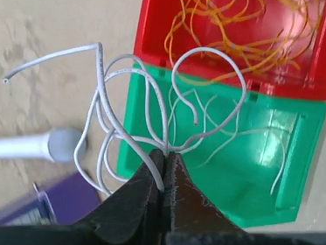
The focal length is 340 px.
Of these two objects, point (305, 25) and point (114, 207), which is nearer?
point (114, 207)

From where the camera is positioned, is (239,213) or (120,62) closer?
(239,213)

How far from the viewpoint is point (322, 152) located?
13.01 inches

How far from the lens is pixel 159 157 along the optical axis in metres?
0.131

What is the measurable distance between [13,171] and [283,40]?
474 mm

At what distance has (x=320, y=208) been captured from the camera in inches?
13.42

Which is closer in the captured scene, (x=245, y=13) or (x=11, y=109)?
(x=245, y=13)

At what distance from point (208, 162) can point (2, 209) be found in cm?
27.6

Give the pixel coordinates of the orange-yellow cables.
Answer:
(249,3)

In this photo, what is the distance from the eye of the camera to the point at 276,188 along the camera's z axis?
12.78 inches

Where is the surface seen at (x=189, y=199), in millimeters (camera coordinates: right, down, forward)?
(7, 20, 91)

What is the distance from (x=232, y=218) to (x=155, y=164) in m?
0.208

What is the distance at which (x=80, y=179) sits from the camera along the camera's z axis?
0.477 metres

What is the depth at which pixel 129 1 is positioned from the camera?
16.17 inches

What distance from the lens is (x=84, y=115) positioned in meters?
0.479

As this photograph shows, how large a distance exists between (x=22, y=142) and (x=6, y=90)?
0.107 meters

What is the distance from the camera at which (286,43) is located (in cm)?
32.2

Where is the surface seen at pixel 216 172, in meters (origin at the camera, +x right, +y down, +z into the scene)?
(0.059, 0.055, 0.378)

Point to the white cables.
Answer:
(162, 108)
